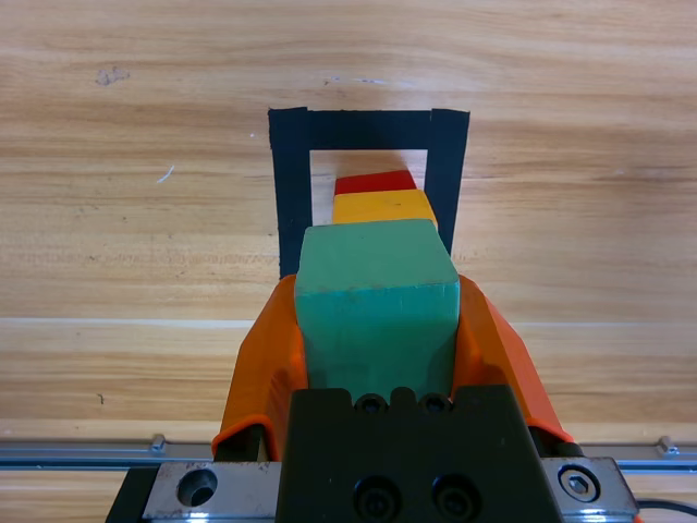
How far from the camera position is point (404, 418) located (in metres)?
0.073

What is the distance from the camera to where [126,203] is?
24.0 centimetres

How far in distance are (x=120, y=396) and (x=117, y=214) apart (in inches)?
5.67

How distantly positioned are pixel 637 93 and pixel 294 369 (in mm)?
224

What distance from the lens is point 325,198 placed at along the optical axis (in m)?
0.239

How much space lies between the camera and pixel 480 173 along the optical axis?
23.2cm

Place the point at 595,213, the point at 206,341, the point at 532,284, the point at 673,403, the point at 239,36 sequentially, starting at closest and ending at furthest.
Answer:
the point at 239,36, the point at 595,213, the point at 532,284, the point at 206,341, the point at 673,403

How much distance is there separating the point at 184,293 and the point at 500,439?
23.6 cm

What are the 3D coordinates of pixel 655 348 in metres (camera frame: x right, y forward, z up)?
(0.208, 0.287, -0.057)

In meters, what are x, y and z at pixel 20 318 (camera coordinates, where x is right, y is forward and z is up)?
(-0.214, 0.277, -0.035)

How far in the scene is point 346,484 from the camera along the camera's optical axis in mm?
64

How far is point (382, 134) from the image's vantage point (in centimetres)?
22.3

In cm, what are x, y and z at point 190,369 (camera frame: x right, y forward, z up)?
(-10.9, 29.6, -7.3)

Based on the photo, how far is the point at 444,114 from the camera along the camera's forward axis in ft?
0.715

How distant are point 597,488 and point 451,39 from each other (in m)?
0.196

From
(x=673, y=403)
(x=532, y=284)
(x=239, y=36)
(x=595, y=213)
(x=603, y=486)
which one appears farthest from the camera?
(x=673, y=403)

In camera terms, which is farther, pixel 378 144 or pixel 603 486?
pixel 378 144

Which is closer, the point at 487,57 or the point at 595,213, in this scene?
the point at 487,57

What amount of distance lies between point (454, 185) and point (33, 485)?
0.411m

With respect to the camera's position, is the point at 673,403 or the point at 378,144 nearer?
the point at 378,144

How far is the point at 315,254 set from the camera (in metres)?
0.120

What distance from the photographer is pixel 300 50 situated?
20.5cm

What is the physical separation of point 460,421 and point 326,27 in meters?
0.190
